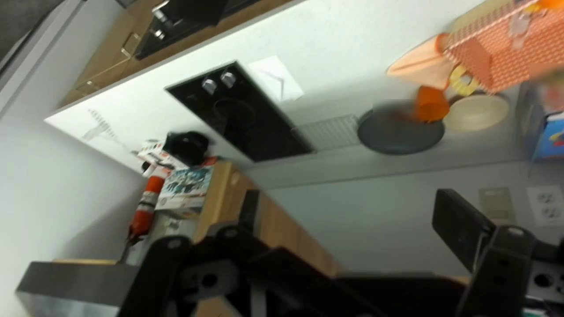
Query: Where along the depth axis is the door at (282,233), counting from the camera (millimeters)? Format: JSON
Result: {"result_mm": 400}
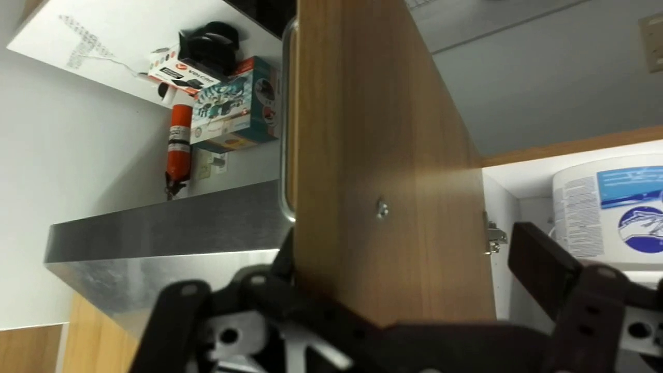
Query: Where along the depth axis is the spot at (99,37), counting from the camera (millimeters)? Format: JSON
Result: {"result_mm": 1124}
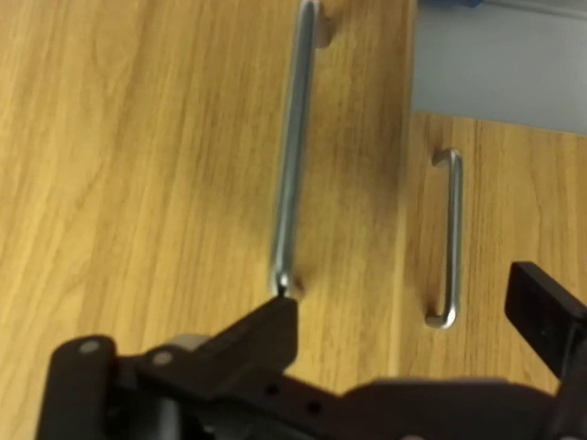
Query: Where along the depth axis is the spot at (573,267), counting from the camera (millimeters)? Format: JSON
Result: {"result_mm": 299}
